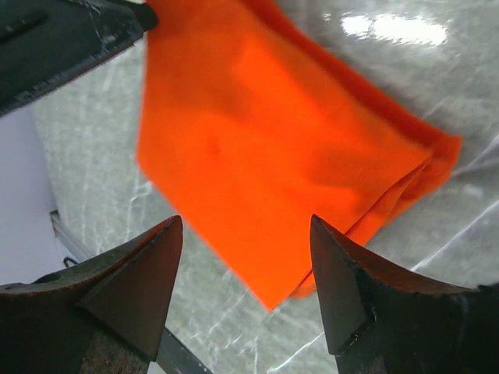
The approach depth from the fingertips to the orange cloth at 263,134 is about 3.0 inches.
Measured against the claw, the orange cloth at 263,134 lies right.
